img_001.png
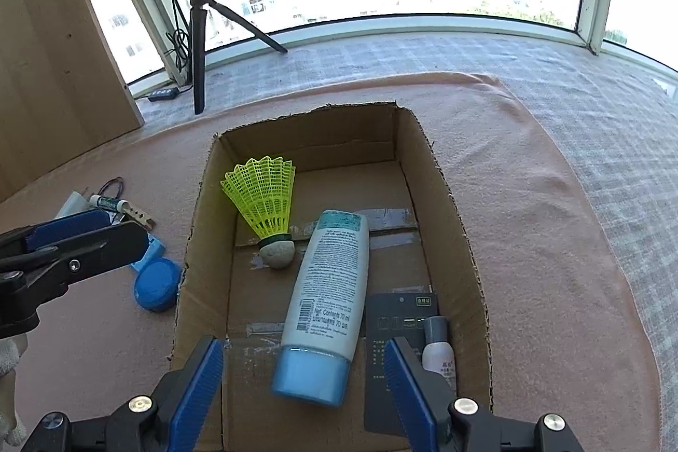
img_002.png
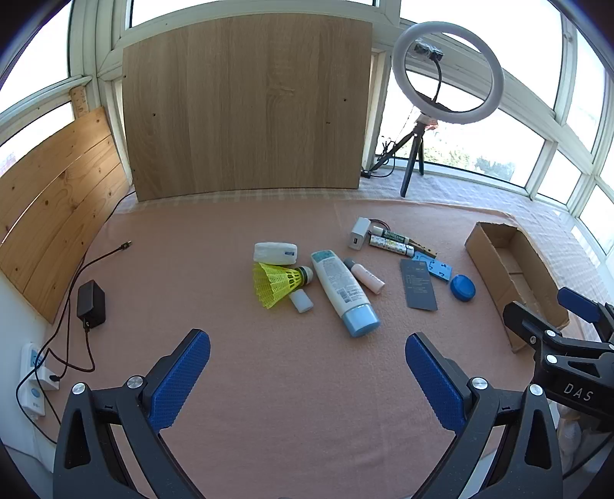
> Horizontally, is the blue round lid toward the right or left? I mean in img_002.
right
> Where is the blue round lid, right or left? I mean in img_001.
left
